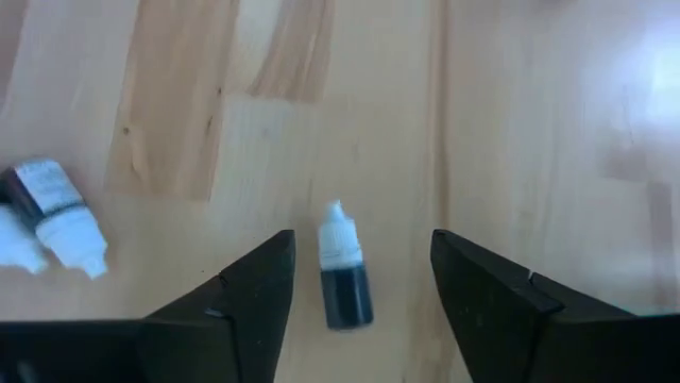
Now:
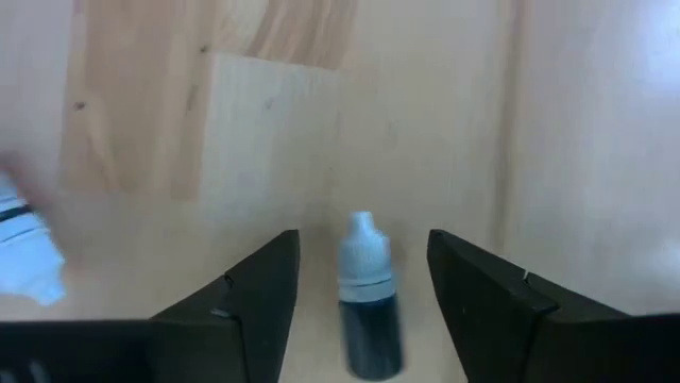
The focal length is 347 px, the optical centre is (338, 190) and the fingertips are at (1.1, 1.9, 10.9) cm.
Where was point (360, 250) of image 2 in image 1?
[334, 231]
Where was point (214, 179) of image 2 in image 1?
[223, 188]
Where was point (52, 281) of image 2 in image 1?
[99, 259]
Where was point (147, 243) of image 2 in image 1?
[171, 234]
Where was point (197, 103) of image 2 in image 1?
[212, 130]
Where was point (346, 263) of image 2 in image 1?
[324, 242]
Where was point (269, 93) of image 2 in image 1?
[266, 124]
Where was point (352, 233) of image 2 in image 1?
[328, 219]
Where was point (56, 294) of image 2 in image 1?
[102, 271]
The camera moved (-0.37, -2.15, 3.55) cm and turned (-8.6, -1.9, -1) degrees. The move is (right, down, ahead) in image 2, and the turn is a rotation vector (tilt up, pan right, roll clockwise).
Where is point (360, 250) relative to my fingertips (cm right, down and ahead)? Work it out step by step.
In image 1: (334, 231)
Lens distortion: small
Corrected for the turn = (334, 231) rotated by (8.6, 1.9, 1) degrees = (345, 179)
Shift in y = 179 − 250 = -71 px
Pixels from centre = 179 − 190 = -11 px
Depth = (focal length × move down − pixels from centre × move ahead) ÷ shift = (347 × (-2.15) − (-11) × 3.55) ÷ (-71) = (-746.05 − (-39.05)) ÷ (-71) = -707 ÷ (-71) = 10.0 cm
Right of the camera = (x − centre x) × depth ÷ focal length = (360 − 338) × 10.0 ÷ 347 = 0.6 cm
Down from the camera = (y − centre y) × depth ÷ focal length = (250 − 190) × 10.0 ÷ 347 = 1.7 cm
Offset = (right, down, depth) − fingertips = (0.6, 1.7, 10.0) − (1.1, 1.9, 10.9) = (-0.5, -0.2, -0.9) cm
Between the fingers? yes
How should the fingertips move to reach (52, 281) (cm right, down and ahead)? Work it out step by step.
In image 1: (99, 259)
Lens distortion: small
Corrected for the turn = (99, 259) rotated by (8.6, 1.9, 1) degrees = (119, 201)
Shift in y = 201 − 281 = -80 px
Pixels from centre = 201 − 190 = 11 px
Depth = (focal length × move down − pixels from centre × move ahead) ÷ shift = (347 × (-2.15) − 11 × 3.55) ÷ (-80) = (-746.05 − 39.05) ÷ (-80) = -785.1 ÷ (-80) = 9.8 cm
Right of the camera = (x − centre x) × depth ÷ focal length = (52 − 338) × 9.8 ÷ 347 = -8.1 cm
Down from the camera = (y − centre y) × depth ÷ focal length = (281 − 190) × 9.8 ÷ 347 = 2.6 cm
Offset = (right, down, depth) − fingertips = (-8.1, 2.6, 9.8) − (1.1, 1.9, 10.9) = (-9.2, 0.7, -1.1) cm
Between the fingers? no
